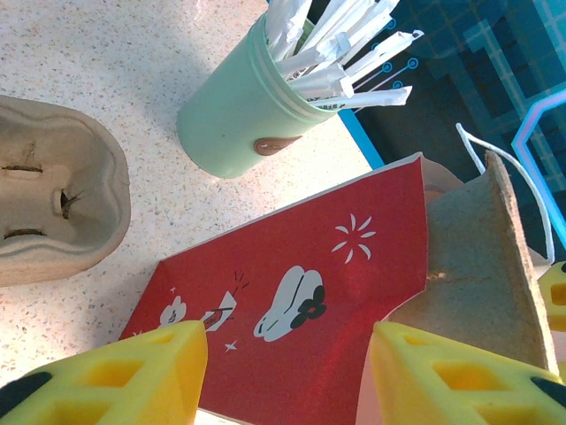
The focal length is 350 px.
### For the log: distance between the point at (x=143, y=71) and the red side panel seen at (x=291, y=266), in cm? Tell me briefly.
Roughly 32.0 centimeters.

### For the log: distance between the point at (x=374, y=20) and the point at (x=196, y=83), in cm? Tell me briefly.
Roughly 21.8 centimeters.

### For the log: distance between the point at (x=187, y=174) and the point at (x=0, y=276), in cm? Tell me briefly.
Roughly 20.9 centimeters.

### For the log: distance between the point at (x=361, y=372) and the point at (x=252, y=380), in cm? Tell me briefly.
Roughly 4.7 centimeters.

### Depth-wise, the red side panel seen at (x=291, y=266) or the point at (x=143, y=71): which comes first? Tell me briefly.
Should be the red side panel seen at (x=291, y=266).

